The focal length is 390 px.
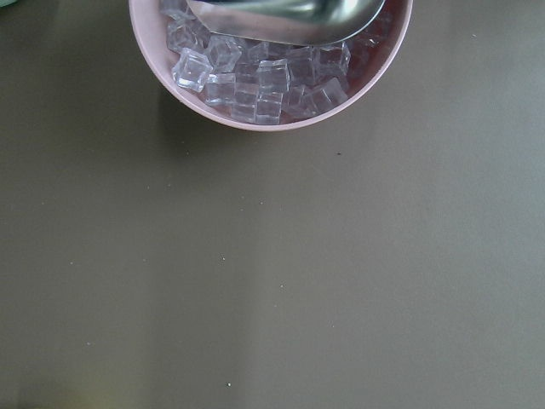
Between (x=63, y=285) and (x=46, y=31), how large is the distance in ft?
0.81

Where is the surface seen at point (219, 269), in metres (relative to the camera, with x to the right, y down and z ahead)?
(-0.051, 0.062, 0.366)

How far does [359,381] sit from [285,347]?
0.240 ft

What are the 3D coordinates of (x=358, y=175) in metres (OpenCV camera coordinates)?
(0.078, -0.026, 0.362)

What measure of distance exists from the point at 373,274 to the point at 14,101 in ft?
1.25

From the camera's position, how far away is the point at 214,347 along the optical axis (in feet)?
1.20

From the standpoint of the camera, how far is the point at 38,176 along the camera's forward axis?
1.240 ft

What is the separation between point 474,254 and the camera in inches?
13.95

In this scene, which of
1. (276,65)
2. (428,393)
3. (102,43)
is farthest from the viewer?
(102,43)

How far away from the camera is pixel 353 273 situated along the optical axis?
14.16 inches

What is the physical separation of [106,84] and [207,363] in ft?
0.92

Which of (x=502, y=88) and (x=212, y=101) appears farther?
(x=502, y=88)

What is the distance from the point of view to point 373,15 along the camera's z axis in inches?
10.77

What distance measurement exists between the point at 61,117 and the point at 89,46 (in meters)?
0.07

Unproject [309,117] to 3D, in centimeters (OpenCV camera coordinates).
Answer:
(2.8, -6.7, 30.5)

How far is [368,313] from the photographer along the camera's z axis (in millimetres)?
358

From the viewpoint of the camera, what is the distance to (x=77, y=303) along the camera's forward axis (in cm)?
37.2

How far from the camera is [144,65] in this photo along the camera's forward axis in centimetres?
37.7

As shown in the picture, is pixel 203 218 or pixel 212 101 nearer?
pixel 212 101

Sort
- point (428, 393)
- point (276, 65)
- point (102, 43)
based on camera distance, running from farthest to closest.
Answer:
1. point (102, 43)
2. point (428, 393)
3. point (276, 65)

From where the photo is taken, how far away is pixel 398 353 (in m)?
0.35

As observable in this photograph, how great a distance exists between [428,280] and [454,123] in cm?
14.4

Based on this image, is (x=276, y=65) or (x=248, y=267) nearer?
(x=276, y=65)
